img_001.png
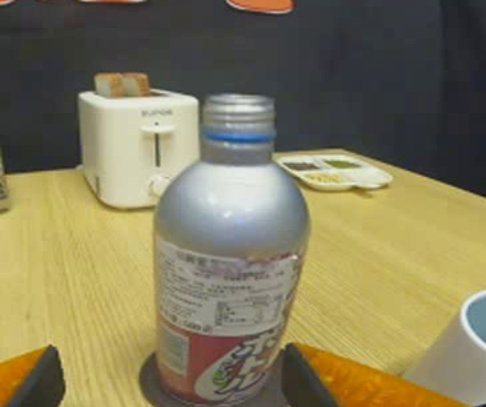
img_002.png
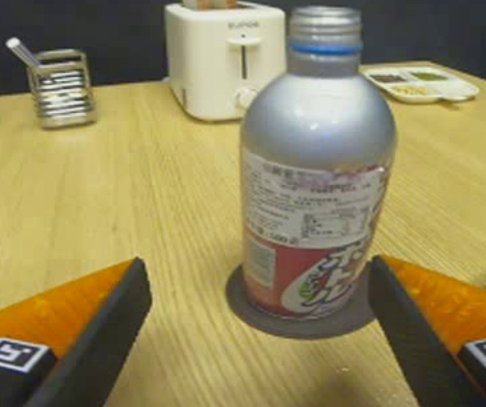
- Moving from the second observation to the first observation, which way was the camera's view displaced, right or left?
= right
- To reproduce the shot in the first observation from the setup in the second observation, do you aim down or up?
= up
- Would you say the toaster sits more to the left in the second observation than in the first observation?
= no
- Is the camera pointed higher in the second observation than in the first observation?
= no
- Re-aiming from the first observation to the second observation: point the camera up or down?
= down
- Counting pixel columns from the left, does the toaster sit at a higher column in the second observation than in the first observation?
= yes
